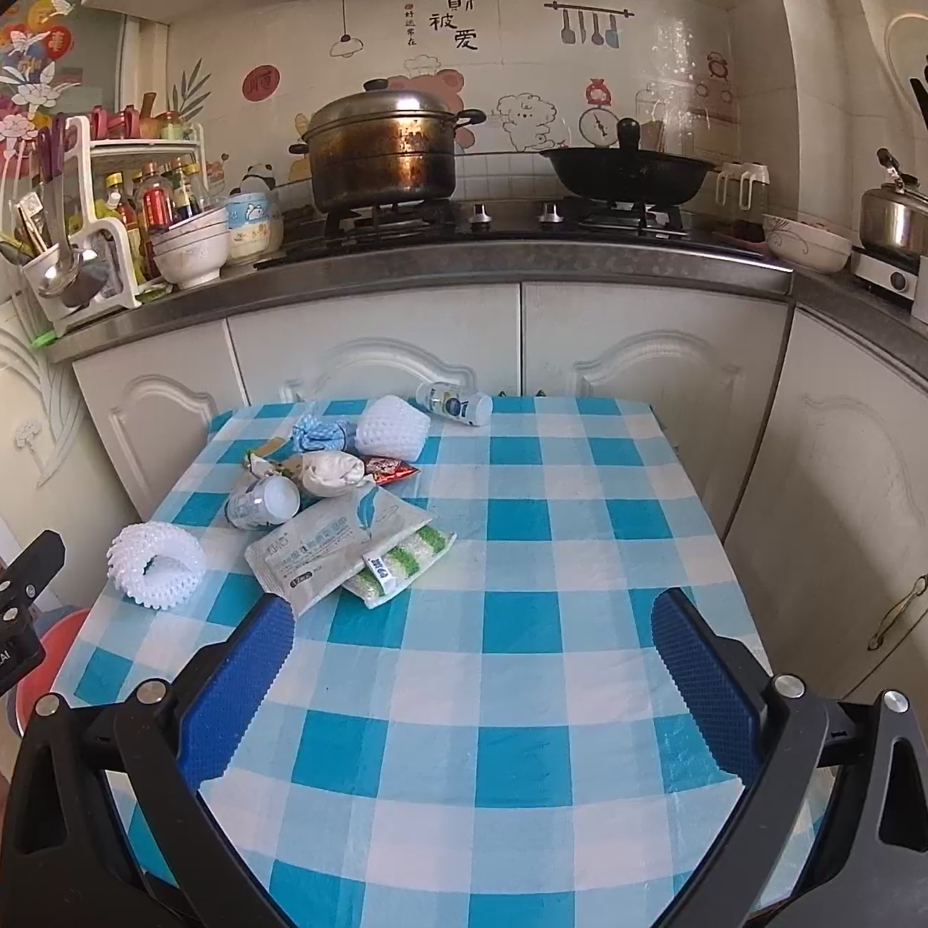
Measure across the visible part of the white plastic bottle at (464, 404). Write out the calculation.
Physical span ≈ 9.5 cm
Opposite edges: (418, 391), (491, 413)
Span in pixels = √((491 − 418)² + (413 − 391)²) = 76 px
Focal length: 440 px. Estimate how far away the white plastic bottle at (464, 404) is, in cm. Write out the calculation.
Depth = focal length × physical span / span in pixels = 440 × 9.5 / 76 = 55.0 cm
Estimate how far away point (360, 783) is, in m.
0.207
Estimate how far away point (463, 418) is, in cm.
51.1
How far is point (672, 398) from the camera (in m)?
0.597
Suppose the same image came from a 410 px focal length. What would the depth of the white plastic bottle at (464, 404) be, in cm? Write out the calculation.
Depth = focal length × physical span / span in pixels = 410 × 9.5 / 76 = 51.2 cm
